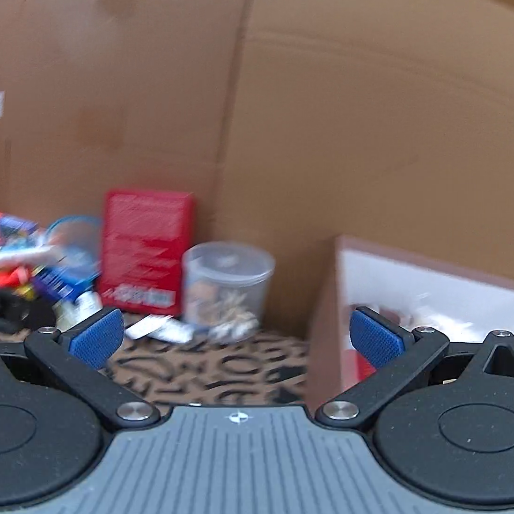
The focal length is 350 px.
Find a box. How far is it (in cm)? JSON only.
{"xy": [147, 237], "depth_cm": 38.0}
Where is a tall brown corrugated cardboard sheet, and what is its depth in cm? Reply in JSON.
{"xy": [323, 87], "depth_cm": 34.6}
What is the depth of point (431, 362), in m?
0.070
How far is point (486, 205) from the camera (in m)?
0.335
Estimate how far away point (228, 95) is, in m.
0.374
